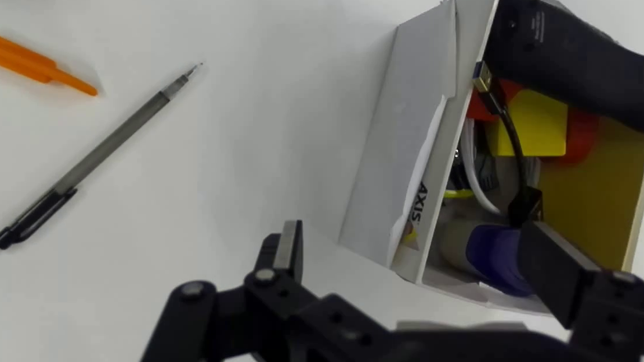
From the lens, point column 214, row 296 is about 106 millimetres away.
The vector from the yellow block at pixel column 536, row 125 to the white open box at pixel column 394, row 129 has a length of 111 millimetres.
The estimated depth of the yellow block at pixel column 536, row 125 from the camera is 284 millimetres.
